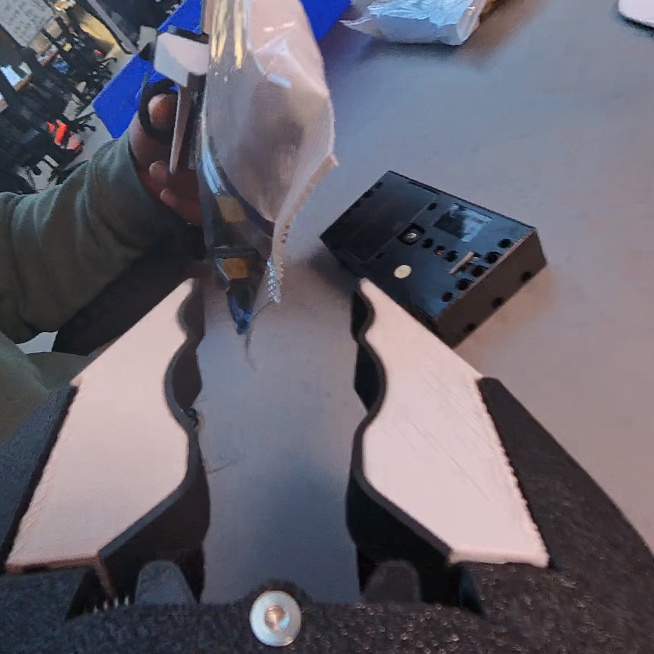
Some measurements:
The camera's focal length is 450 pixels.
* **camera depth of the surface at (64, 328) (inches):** 17
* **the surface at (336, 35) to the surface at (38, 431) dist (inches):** 22
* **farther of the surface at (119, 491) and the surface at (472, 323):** surface at (472, 323)
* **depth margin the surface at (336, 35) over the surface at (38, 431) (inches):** 17
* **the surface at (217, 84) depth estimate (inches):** 4
